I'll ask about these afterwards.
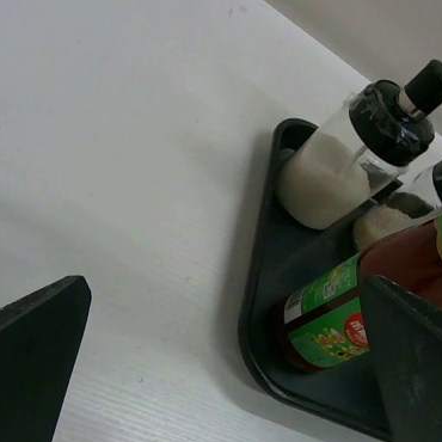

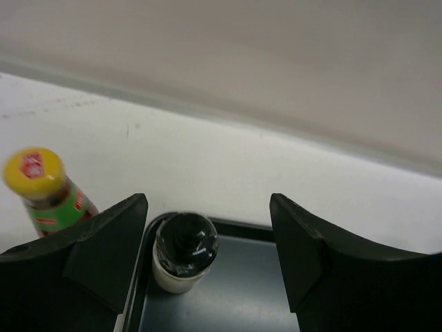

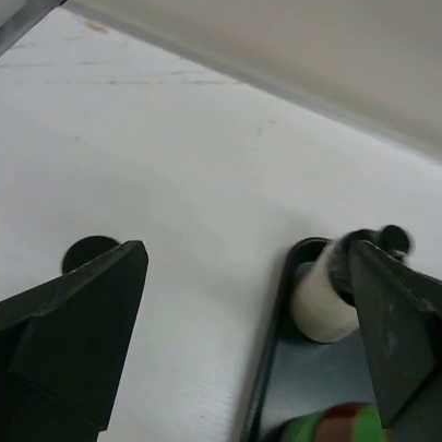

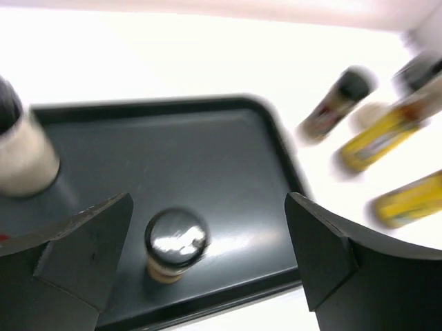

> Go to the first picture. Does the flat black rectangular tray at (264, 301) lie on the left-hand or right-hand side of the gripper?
Right.
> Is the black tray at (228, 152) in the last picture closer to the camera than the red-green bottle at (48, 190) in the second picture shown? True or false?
False.
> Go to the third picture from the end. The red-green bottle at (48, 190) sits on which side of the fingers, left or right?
Left.
